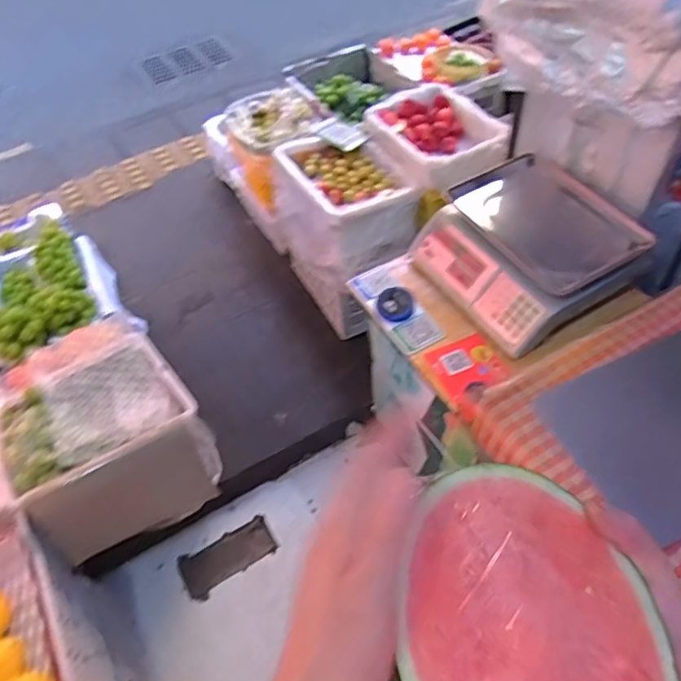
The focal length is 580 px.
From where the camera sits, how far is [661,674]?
325mm

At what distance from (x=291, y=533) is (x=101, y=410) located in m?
0.66

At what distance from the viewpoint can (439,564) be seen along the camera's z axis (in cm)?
31.1

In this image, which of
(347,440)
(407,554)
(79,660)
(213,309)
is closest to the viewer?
(407,554)

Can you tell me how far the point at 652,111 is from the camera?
0.91 m

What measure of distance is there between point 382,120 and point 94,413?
3.723 feet

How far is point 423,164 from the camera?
1571mm

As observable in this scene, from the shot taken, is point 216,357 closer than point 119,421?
No

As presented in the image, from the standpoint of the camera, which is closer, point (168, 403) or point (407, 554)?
point (407, 554)

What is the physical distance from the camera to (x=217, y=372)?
1809 mm

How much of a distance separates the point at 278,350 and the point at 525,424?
1.13 metres

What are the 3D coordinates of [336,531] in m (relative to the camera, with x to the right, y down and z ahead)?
(-0.002, 0.090, 0.271)

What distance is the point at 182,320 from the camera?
6.709 feet

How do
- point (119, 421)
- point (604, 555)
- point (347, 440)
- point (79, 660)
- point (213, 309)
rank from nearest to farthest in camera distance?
point (604, 555), point (79, 660), point (119, 421), point (347, 440), point (213, 309)

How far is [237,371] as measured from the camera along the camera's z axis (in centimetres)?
179.8

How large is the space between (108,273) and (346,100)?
1027 mm

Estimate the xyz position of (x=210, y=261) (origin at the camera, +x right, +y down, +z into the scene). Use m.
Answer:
(-0.503, -0.304, 2.226)

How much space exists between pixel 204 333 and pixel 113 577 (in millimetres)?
822

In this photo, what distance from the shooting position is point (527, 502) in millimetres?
357

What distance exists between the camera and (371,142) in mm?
1772

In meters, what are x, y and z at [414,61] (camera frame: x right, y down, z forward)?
(0.272, -1.033, 2.141)

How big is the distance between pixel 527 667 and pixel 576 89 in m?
0.93

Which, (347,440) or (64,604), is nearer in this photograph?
(64,604)
